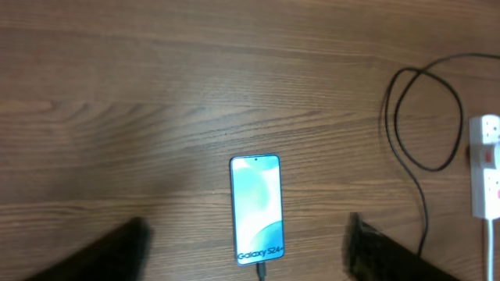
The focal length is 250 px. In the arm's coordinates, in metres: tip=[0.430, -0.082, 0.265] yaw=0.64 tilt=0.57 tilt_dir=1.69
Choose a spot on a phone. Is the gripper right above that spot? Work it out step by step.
Phone: at (255, 170)
Going straight down, the gripper lands at: (190, 170)
Offset right in the picture ≈ 0.093 m
Offset up in the picture ≈ -0.001 m
Picture right, in the arm's axes = (cos(yaw), sin(yaw)) = (cos(0.64), sin(0.64)) = (0.802, 0.597)
Picture up, in the arm's axes = (-sin(yaw), cos(yaw)) = (-0.597, 0.802)
Move = offset right * picture right + offset up * picture up = 0.093 * (0.802, 0.597) + (-0.001) * (-0.597, 0.802) = (0.075, 0.055) m
Goal = tip + move = (0.430, -0.082) + (0.075, 0.055) = (0.505, -0.027) m
Distance to move = sqrt(0.075^2 + 0.055^2) = 0.093 m
Lined up (within 0.02 m)? 0.093 >= 0.02, so no
